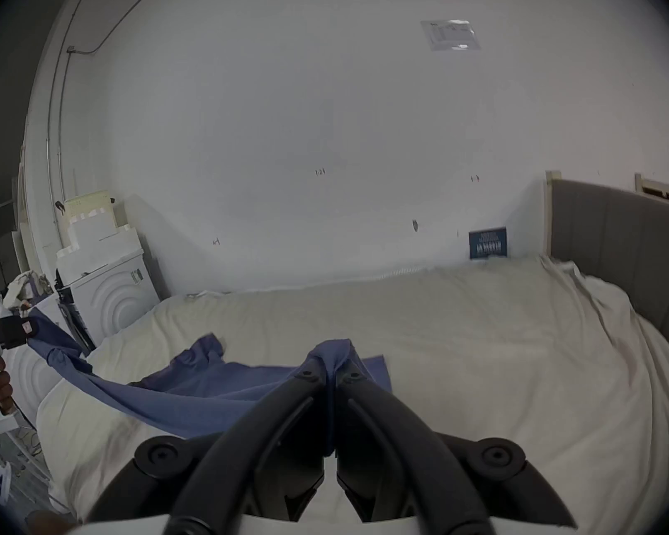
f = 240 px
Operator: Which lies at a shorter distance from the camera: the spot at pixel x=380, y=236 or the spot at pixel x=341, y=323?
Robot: spot at pixel x=341, y=323
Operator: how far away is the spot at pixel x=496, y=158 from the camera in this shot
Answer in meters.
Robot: 0.714
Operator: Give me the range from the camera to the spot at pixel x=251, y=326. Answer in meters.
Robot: 0.740
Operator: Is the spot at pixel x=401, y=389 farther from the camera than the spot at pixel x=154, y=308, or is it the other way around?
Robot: spot at pixel x=154, y=308
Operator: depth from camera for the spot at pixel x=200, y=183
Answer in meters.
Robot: 1.029
